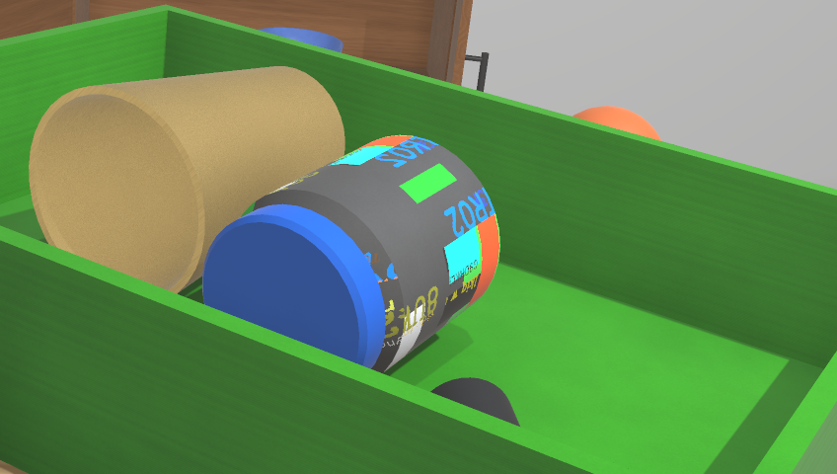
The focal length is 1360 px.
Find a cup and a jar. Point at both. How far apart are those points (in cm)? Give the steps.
Cup: pixel (142, 181), depth ≈ 57.3 cm
Jar: pixel (360, 252), depth ≈ 44.5 cm
Offset in the image plane ≈ 10.2 cm
Depth offset = 57.3 − 44.5 = 12.8 cm
Distance = √(offset in the image plane² + depth offset²) = √(10.2² + 12.8²) = 16.4 cm
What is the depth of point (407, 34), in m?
2.498
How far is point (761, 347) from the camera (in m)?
0.560
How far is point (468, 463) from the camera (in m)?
0.335
